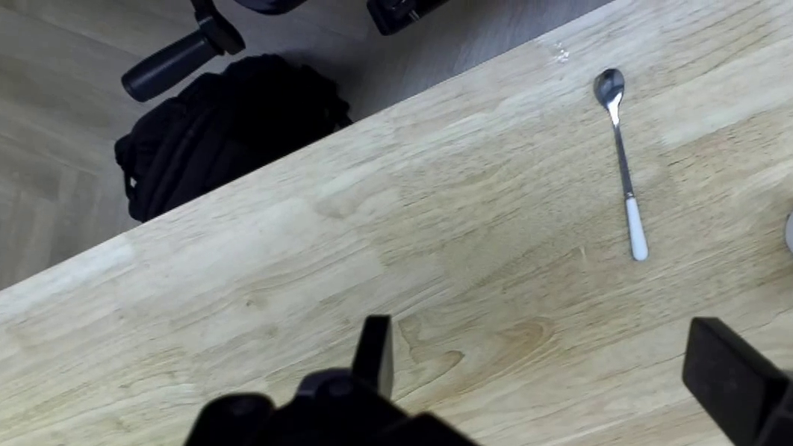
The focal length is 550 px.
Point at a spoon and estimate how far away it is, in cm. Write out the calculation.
Location: (607, 84)
Opposite edges: (606, 70), (633, 257)
Apparent size = sqrt((633 - 606)^2 + (257 - 70)^2) = 189 px
Actual size: about 17.3 cm
Depth = focal length * actual size / apparent size = 550 * 17.3 / 189 = 50.3 cm
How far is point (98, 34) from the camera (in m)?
1.123
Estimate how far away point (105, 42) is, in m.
1.126
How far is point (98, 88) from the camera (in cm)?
115.2
